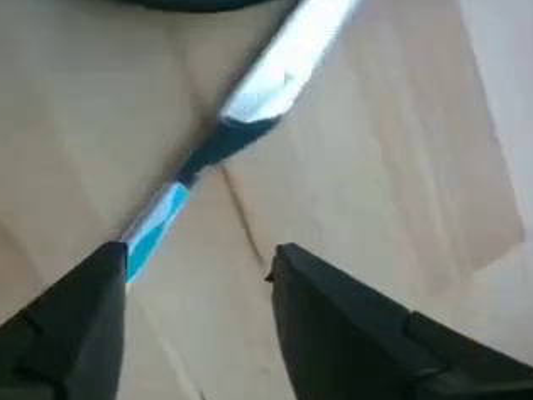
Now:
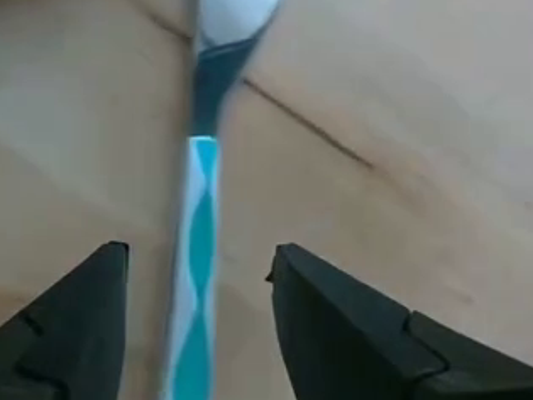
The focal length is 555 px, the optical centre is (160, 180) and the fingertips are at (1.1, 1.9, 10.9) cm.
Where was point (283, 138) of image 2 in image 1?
[219, 216]
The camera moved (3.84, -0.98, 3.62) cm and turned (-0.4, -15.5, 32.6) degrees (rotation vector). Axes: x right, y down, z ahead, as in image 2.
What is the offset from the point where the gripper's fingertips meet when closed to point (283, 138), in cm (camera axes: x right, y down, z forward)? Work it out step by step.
Same point in image 1: (219, 216)
Lens distortion: small
Corrected for the turn = (219, 216) rotated by (0.4, 15.5, -32.6) degrees = (381, 131)
Parallax in x = 381 − 283 = 98 px
Pixels from centre = 381 − 160 = 221 px
Depth = (focal length × move right − pixels from centre × move ahead) / parallax = (555 × 3.84 − 221 × 3.62) / 98 = (2131.2 − 800.02) / 98 = 1331.18 / 98 = 13.6 cm
Right of the camera = (x − centre x) × depth / focal length = (283 − 160) × 13.6 / 555 = 3.0 cm
Down from the camera = (y − centre y) × depth / focal length = (138 − 180) × 13.6 / 555 = -1.0 cm
Offset = (right, down, depth) − fingertips = (3.0, -1.0, 13.6) − (1.1, 1.9, 10.9) = (1.9, -2.9, 2.7) cm
Between the fingers? no
